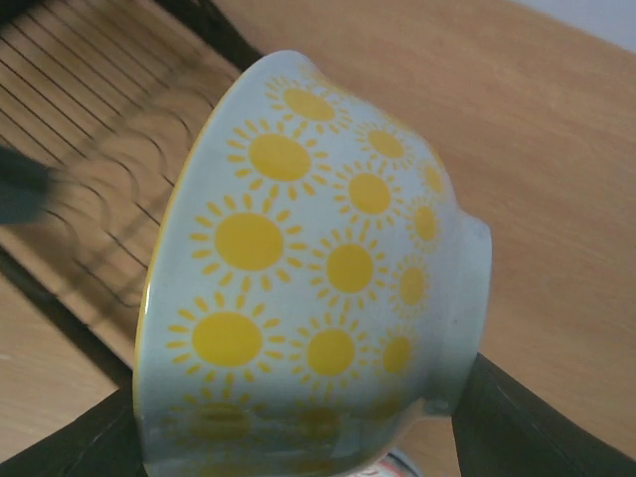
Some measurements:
Q: Tell me how far into the scene the spot at column 323, row 441 sits, measured from the camera. Measure in mm. No need to be exact. Answer in JSON.
A: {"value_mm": 80}
Q: Can you estimate how far the spot at column 510, row 373 is from the spot at column 169, row 132 (mm)? No need to be exact. Answer in JSON.
A: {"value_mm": 420}
Q: Estimate the camera's range to the spot at column 258, row 313. Measure in mm. No need to be exact. Answer in JSON.
A: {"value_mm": 70}
Q: Which is the more faraway one, the spot at column 420, row 180 or the spot at column 502, row 305? Answer in JSON.
A: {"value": "spot at column 502, row 305"}
Q: Is the spot at column 237, row 452 farther from the camera than the spot at column 510, row 373, or is it the other way around? Answer in JSON.
A: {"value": "spot at column 510, row 373"}
Q: Given 200 mm, is the spot at column 169, row 132 nearer the camera than that? Answer in JSON.
A: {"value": false}
Q: Now find how far the spot at column 323, row 441 is from the spot at column 420, row 180. Measure in mm. No need to be exact. Answer in JSON.
A: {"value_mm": 59}
